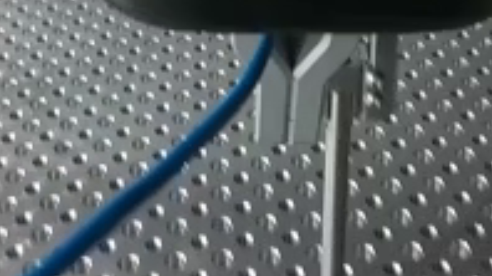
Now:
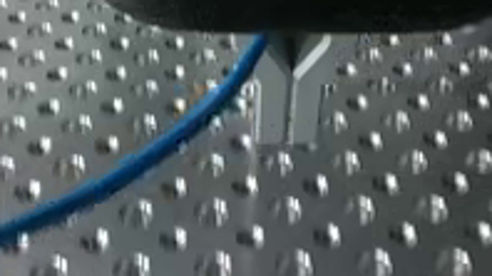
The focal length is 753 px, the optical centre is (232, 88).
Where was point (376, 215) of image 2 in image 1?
out of view
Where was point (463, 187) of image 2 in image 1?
out of view
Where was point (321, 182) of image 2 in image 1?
out of view
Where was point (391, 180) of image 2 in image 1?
out of view
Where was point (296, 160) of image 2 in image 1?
out of view
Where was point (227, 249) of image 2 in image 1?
out of view
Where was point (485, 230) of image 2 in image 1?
out of view
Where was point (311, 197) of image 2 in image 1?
out of view
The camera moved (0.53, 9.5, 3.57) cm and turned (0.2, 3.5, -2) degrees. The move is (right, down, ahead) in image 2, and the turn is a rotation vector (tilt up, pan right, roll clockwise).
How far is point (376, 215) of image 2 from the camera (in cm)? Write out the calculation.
Same point in image 1: out of view, so can't triangulate
Estimated depth ≈ 20.4 cm
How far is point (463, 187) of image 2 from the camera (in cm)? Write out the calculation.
Same point in image 1: out of view, so can't triangulate
Estimated depth ≈ 21.4 cm
